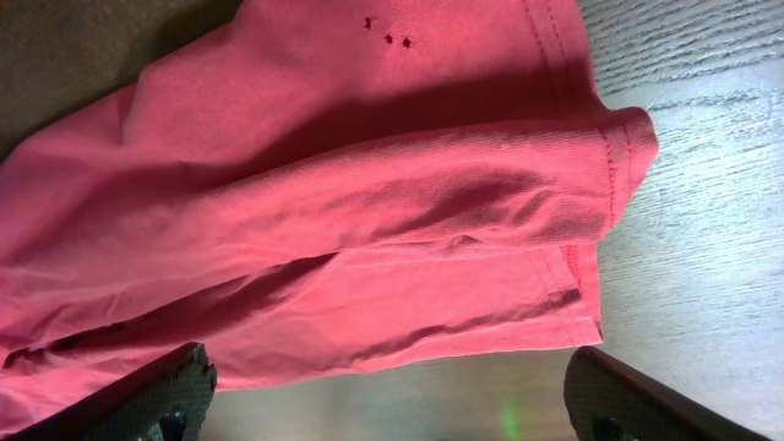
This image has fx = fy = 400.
delta to the red fabric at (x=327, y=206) (gripper frame) (m) ... left 0.025 / up 0.008 / forward 0.079
